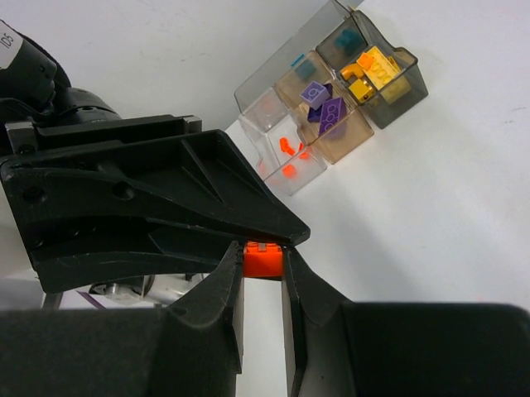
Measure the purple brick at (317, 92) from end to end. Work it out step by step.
True span ≈ 3.5 cm
Edges: (307, 103), (324, 86)
Apparent span = sqrt((324 - 307)^2 + (103 - 86)^2) = 24 px
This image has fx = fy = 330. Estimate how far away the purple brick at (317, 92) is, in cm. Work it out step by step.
Distance from the camera = focal length * true span / apparent span = 330 * 3.5 / 24 = 48.1 cm
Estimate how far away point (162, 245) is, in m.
0.153
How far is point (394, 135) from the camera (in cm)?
42.5
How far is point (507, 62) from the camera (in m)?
0.369
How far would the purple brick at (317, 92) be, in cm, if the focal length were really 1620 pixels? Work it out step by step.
Distance from the camera = focal length * true span / apparent span = 1620 * 3.5 / 24 = 236.2 cm
